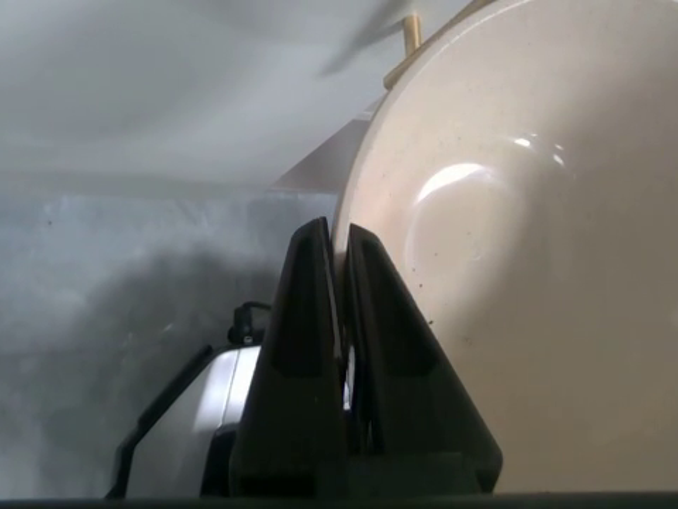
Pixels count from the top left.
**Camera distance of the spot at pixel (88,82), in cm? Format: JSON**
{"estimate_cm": 30.4}

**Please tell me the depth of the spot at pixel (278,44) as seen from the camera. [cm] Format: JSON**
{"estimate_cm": 28.3}

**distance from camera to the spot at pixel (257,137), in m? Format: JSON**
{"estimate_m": 0.440}

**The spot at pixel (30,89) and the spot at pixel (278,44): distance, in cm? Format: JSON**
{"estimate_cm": 18.0}

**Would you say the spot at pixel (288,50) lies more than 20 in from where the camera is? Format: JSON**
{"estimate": false}

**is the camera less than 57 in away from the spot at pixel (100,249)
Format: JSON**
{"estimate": true}

